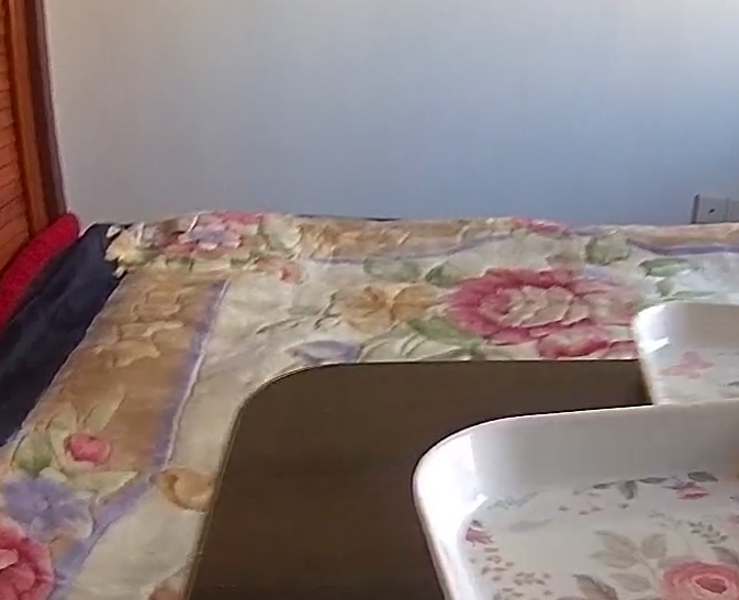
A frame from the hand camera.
Question: Taking 3 ft as the threshold, is the point at <648, 196> beyond it from the camera? Answer yes or no.
Answer: Yes

Question: From the camera's point of view, which is nearer: the floral cover seen at <402, 304> or the point at <534, 236>?
Answer: The floral cover seen at <402, 304>

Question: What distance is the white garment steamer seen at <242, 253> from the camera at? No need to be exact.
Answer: I can't see the white garment steamer here.

